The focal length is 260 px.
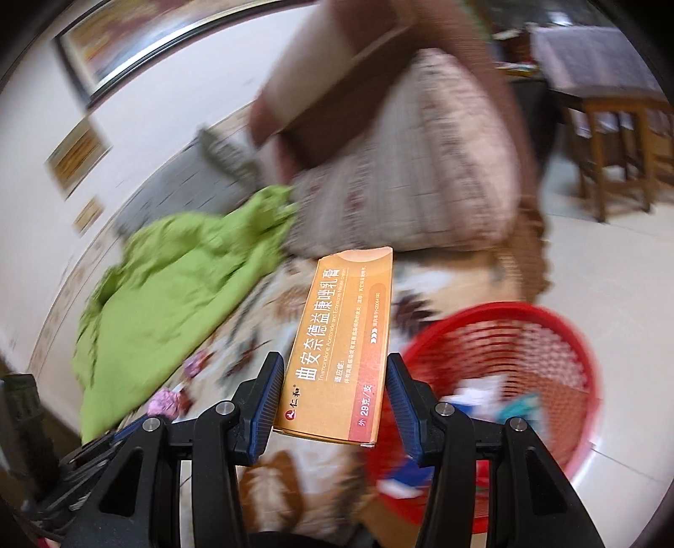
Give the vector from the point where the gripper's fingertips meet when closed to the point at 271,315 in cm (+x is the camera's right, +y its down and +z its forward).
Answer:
(-12.8, 1.3, 40.3)

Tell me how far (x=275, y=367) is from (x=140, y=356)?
844 mm

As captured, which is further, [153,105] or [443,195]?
[153,105]

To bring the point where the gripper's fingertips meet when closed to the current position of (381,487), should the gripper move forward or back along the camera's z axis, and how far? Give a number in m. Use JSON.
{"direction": "forward", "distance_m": 0.030}

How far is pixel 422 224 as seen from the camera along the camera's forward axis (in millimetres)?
314

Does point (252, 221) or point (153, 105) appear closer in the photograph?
point (252, 221)

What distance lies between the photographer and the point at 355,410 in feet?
0.320

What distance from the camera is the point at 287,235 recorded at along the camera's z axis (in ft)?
2.300

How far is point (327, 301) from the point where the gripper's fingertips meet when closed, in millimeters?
32

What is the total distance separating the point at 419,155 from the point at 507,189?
4.94 inches

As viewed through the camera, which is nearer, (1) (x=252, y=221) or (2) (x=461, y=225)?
(2) (x=461, y=225)

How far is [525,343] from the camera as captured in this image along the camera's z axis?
0.203m

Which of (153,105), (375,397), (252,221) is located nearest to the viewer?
(375,397)

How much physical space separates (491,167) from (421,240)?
140 mm

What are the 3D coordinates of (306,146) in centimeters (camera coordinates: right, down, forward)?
(-9.0, -50.6, 79.7)

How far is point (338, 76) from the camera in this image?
403mm

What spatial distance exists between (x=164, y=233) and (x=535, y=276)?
3.448ft

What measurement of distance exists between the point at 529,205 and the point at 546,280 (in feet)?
0.568

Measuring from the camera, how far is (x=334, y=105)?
0.537 meters

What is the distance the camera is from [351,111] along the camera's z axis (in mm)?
528

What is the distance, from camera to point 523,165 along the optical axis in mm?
322

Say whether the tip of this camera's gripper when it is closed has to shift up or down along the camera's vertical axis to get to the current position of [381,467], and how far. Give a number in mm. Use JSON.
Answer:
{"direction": "down", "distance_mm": 112}

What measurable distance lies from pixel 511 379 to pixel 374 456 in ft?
0.549

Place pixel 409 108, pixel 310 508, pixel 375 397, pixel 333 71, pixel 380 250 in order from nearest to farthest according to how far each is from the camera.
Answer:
pixel 375 397, pixel 380 250, pixel 310 508, pixel 409 108, pixel 333 71

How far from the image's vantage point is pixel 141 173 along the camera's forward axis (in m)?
0.818

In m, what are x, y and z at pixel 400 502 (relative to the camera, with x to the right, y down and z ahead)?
(0.052, 0.160, 0.144)

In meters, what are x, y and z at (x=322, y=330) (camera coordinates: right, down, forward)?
(-0.005, 0.019, 0.125)
